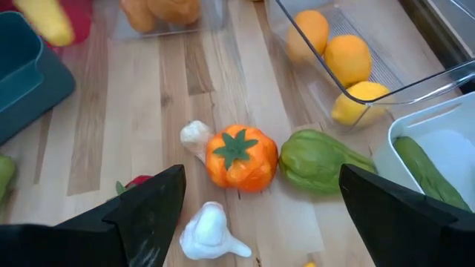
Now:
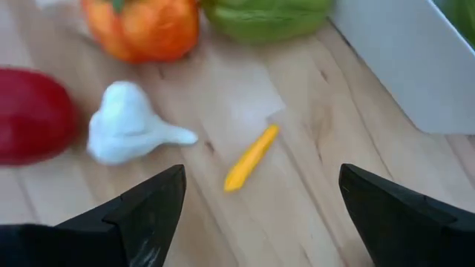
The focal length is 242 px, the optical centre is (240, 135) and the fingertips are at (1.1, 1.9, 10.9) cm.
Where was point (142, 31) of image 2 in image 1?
[237, 178]
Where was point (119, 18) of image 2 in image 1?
[226, 168]
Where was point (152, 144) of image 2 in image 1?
[220, 253]
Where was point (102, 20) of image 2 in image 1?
[215, 166]
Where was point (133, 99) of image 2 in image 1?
[218, 221]
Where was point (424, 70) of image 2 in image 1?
out of view
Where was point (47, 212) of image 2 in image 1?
out of view
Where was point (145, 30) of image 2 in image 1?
[239, 178]
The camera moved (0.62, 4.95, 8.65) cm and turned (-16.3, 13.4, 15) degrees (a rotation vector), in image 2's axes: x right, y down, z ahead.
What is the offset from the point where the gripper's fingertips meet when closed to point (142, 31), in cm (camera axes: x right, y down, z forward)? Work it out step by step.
Same point in image 1: (237, 178)
Lens distortion: small
Without the rotation = (237, 178) rotated by (16.3, -13.4, -15) degrees = (182, 116)
Disparity in y = 116 − 31 = 85 px
Pixels from centre = 116 − 135 = -19 px
Depth = (focal length × move down − pixels from centre × move ahead) ÷ disparity = (242 × 4.95 − (-19) × 8.65) ÷ 85 = (1197.9 − (-164.35)) ÷ 85 = 1362.25 ÷ 85 = 16.0 cm
Right of the camera = (x − centre x) × depth ÷ focal length = (142 − 240) × 16.0 ÷ 242 = -6.5 cm
Down from the camera = (y − centre y) × depth ÷ focal length = (31 − 135) × 16.0 ÷ 242 = -6.9 cm
From the fingertips = (right, down, depth) − fingertips = (-6.5, -6.9, 16.0) − (1.1, 1.9, 10.9) = (-7.6, -8.8, 5.1) cm
Between the fingers? no
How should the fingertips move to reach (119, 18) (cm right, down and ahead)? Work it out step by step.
Same point in image 1: (226, 168)
Lens distortion: small
Without the rotation = (226, 168) rotated by (16.3, -13.4, -15) degrees = (168, 109)
Disparity in y = 109 − 18 = 91 px
Pixels from centre = 109 − 135 = -26 px
Depth = (focal length × move down − pixels from centre × move ahead) ÷ disparity = (242 × 4.95 − (-26) × 8.65) ÷ 91 = (1197.9 − (-224.9)) ÷ 91 = 1422.8 ÷ 91 = 15.6 cm
Right of the camera ≈ -7.9 cm
Down from the camera ≈ -7.7 cm
From the fingertips = (right, down, depth) − fingertips = (-7.9, -7.7, 15.6) − (1.1, 1.9, 10.9) = (-9.0, -9.6, 4.7) cm
Between the fingers? no
